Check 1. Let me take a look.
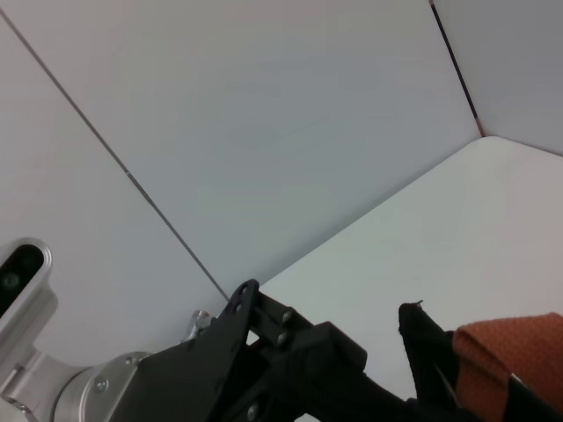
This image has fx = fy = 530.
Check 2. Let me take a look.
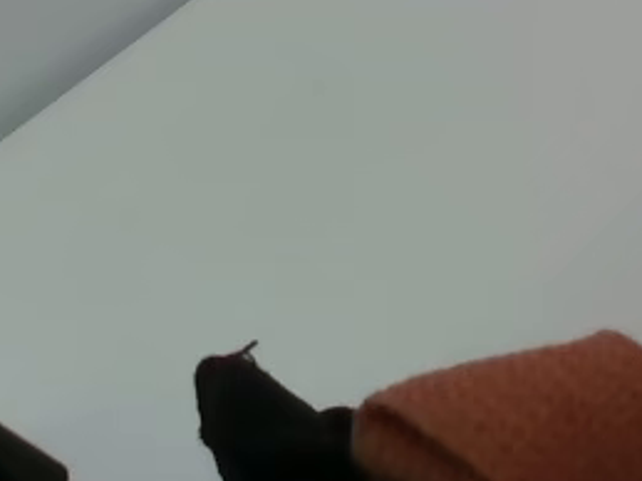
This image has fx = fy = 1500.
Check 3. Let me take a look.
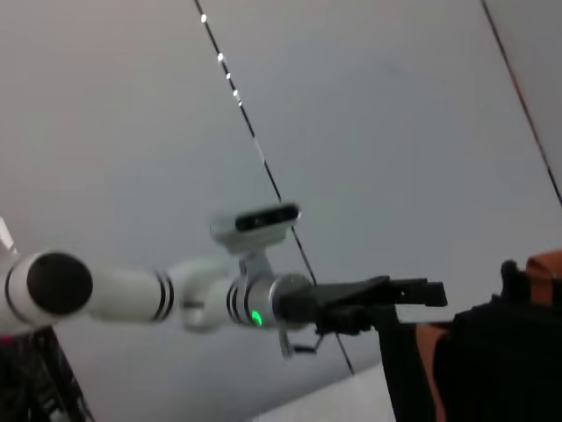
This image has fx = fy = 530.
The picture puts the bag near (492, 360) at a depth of 28.4cm.
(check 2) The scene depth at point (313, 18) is 65.8cm.
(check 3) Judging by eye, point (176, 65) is 80.5cm from the camera.
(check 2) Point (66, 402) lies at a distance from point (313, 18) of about 21.5cm.
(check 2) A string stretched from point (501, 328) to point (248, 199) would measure 13.5cm.
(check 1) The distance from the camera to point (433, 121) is 72.1cm.
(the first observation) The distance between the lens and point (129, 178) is 61.6cm.
